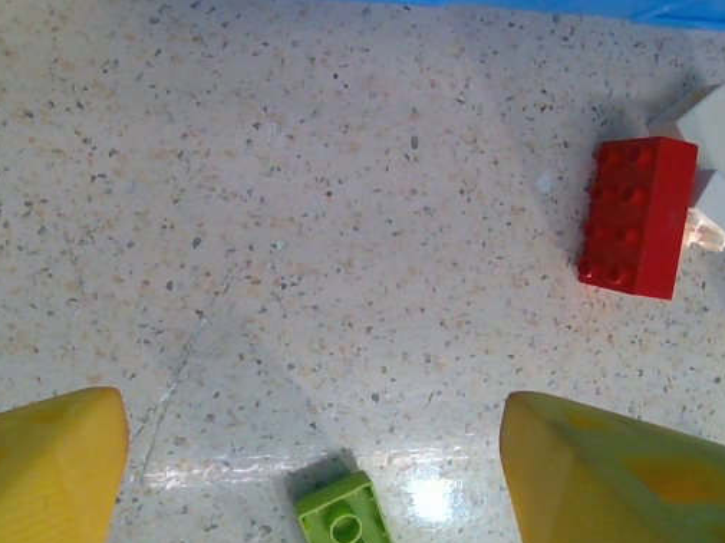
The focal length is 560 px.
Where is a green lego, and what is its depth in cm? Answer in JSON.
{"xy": [345, 526], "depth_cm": 21.8}
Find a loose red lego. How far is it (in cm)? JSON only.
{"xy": [635, 217], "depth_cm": 22.2}
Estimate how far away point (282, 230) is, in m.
0.215
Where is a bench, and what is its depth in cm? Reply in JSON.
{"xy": [132, 231], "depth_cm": 20.3}
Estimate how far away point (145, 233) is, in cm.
20.4
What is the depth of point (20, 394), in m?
0.197
